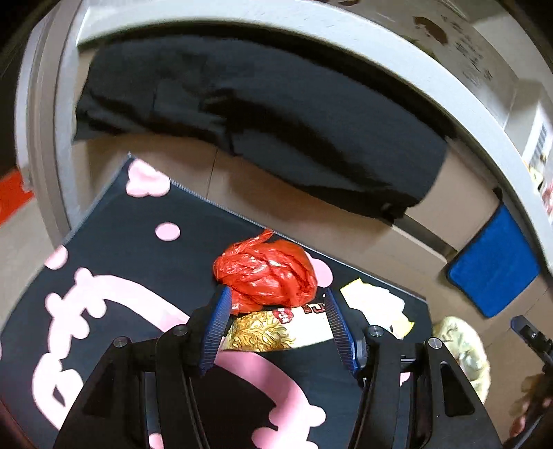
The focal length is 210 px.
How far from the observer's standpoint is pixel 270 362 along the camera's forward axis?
0.186 metres

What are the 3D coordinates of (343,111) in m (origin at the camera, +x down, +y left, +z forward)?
(-0.134, -0.072, 0.199)

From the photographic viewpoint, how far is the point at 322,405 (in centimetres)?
16.0

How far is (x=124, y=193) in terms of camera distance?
283mm

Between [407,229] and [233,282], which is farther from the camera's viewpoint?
[407,229]

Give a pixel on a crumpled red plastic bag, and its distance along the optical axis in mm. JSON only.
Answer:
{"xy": [266, 273], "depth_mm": 202}

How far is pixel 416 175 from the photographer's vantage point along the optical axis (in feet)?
0.682

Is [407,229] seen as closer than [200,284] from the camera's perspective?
No

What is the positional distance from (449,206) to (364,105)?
20.3cm

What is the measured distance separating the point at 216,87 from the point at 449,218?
1.253ft

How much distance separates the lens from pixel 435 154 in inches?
7.87

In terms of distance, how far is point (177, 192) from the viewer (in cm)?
32.6

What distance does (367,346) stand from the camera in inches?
2.76

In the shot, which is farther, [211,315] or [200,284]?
[200,284]

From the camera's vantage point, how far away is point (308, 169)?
0.239 meters

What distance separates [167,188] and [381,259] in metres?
0.380

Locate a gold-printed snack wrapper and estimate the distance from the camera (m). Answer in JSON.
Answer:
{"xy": [273, 332], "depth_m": 0.183}

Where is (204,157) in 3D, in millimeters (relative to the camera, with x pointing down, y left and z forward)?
(-118, 114, 303)

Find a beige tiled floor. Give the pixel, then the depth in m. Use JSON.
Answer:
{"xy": [242, 180], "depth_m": 0.311}

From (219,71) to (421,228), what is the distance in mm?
370
